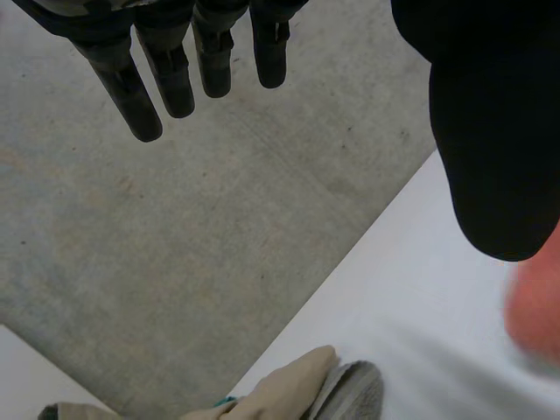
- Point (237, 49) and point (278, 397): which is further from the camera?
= point (237, 49)
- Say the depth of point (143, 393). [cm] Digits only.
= 64.0
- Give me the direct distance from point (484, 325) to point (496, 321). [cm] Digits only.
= 1.1
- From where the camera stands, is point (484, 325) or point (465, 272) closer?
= point (484, 325)
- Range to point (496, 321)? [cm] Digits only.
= 28.3
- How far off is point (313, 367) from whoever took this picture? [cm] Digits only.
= 38.6
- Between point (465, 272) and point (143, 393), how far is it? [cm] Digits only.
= 59.9
